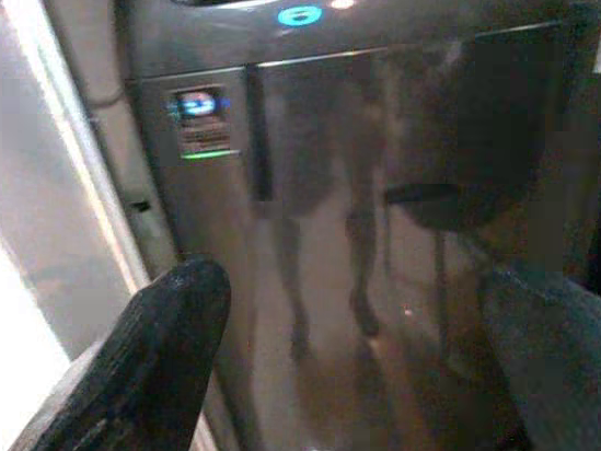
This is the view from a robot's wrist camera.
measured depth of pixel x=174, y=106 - 35.9 centimetres.
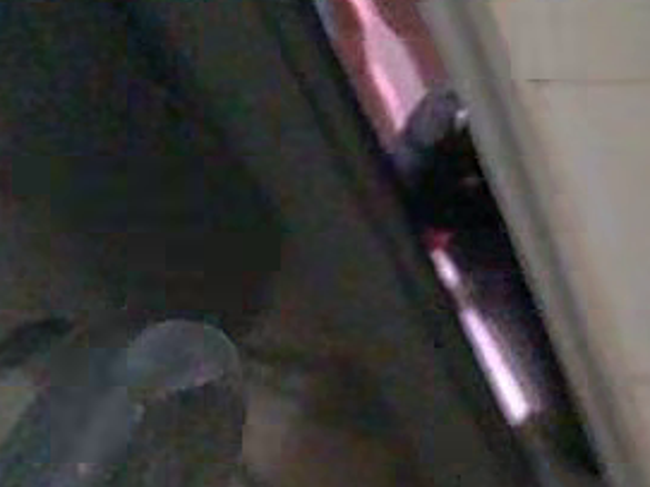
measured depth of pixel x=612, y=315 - 72.7 centimetres.
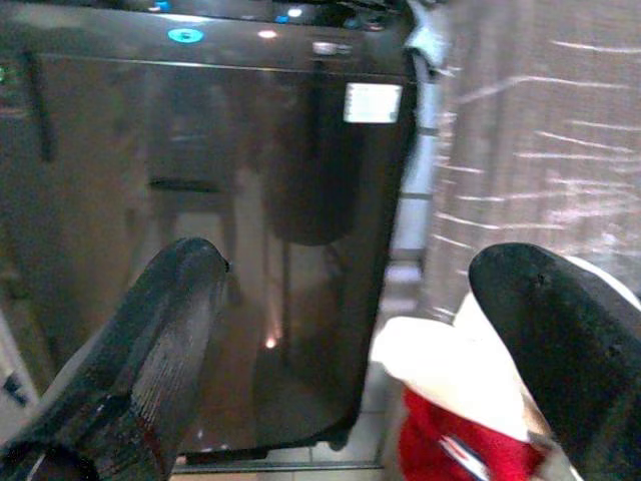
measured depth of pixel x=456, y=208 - 26.5 centimetres.
